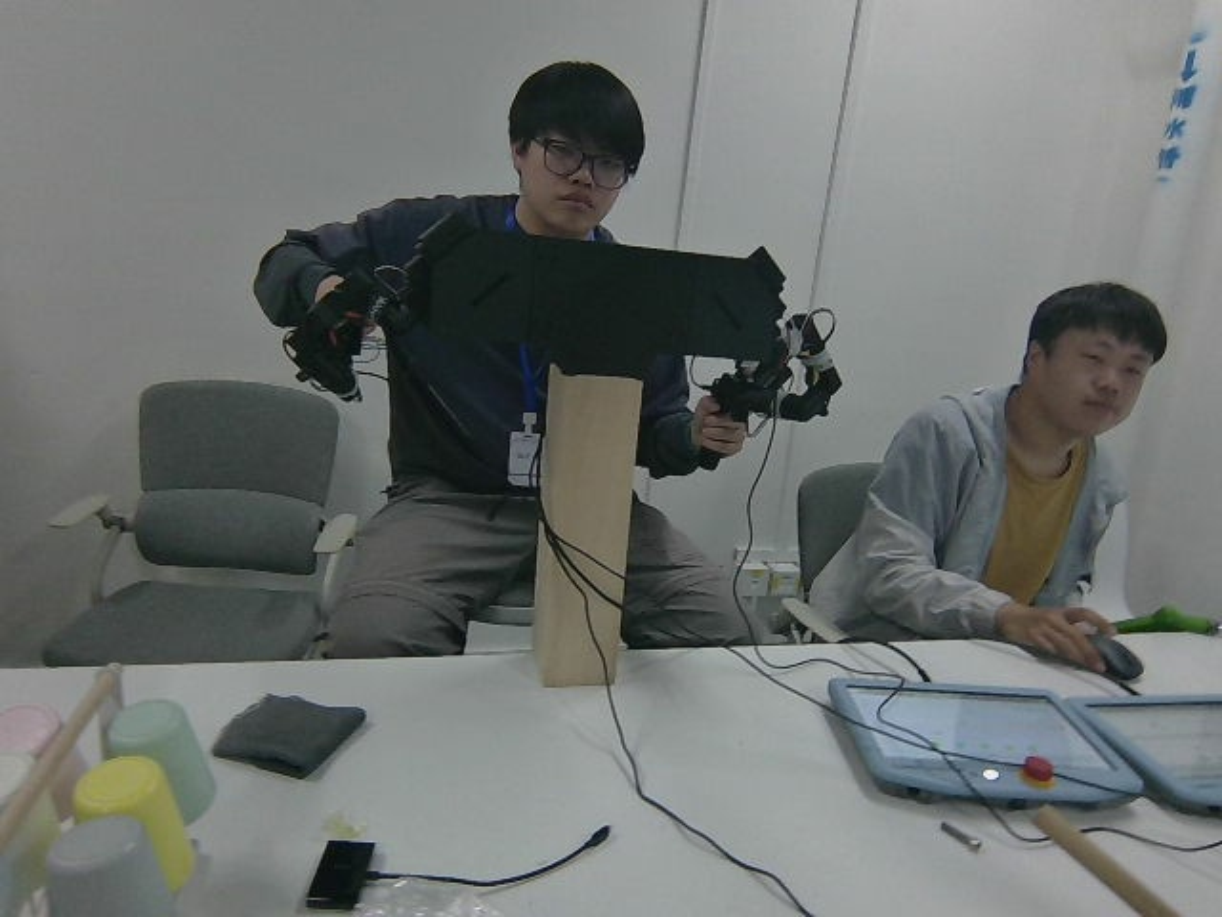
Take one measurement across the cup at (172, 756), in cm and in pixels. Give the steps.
True size ~ 10.1 cm
Edges: (121, 711), (214, 793)
Size in the image = sqrt((214 - 121)**2 + (793 - 711)**2) = 124 px
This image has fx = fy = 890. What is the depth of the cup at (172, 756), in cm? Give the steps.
Distance from the camera = focal length * true size / size in the image = 890 * 10.1 / 124 = 72.5 cm
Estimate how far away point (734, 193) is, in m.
2.394
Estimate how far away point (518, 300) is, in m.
0.989
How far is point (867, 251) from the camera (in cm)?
253.3
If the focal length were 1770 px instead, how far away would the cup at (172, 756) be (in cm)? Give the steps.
Distance from the camera = focal length * true size / size in the image = 1770 * 10.1 / 124 = 144.2 cm
